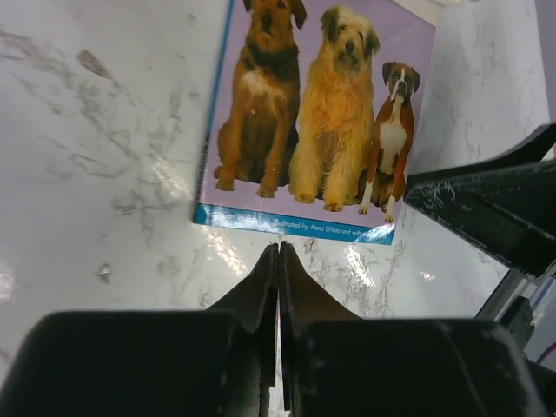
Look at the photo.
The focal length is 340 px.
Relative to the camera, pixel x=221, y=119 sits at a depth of 0.187 m.
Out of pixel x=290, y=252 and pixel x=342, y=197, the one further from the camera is pixel x=342, y=197.
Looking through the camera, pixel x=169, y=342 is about 0.032 m away.
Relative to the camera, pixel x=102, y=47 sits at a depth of 0.155 m.
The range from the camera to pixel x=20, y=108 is 0.143 m.
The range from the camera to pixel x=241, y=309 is 0.079 m.
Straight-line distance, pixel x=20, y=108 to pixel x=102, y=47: 0.044 m.
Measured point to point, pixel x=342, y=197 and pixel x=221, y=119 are 0.096 m apart.
